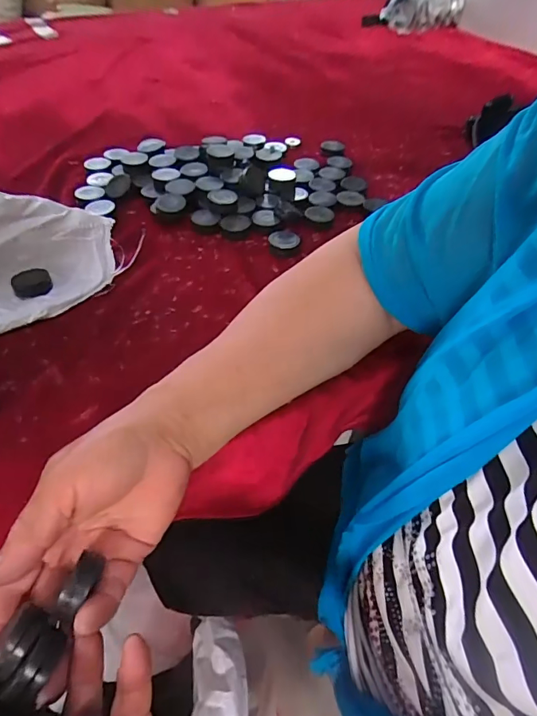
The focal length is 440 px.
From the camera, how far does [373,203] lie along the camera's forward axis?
1.669 feet

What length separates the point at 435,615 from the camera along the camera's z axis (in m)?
0.215

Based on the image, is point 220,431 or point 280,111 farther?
point 280,111

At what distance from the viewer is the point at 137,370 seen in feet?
1.187

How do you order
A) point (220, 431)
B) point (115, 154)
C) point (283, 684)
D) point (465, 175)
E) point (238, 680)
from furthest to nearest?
1. point (283, 684)
2. point (115, 154)
3. point (238, 680)
4. point (220, 431)
5. point (465, 175)

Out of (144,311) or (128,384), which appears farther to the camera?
(144,311)

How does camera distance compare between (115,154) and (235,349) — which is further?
(115,154)

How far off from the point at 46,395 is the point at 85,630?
0.602ft

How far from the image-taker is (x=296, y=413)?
340 millimetres

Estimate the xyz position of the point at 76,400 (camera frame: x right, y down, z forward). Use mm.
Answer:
(-146, 32, 335)

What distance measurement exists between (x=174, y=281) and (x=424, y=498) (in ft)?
0.994

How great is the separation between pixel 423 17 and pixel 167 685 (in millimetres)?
1436

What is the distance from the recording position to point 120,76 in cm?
75.8

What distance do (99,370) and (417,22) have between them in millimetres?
1155

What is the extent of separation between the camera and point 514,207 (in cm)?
22.6

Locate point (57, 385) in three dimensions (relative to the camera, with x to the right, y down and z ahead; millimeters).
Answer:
(-164, 21, 343)

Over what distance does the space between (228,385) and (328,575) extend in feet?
0.742

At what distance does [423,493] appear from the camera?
0.248 m

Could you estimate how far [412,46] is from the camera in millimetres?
958

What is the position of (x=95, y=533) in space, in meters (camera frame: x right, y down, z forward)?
(-0.102, 0.104, 0.261)

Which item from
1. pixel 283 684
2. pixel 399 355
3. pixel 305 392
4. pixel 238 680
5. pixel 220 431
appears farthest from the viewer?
pixel 283 684

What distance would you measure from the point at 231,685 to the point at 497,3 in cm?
153.8

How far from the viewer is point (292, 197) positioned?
520mm
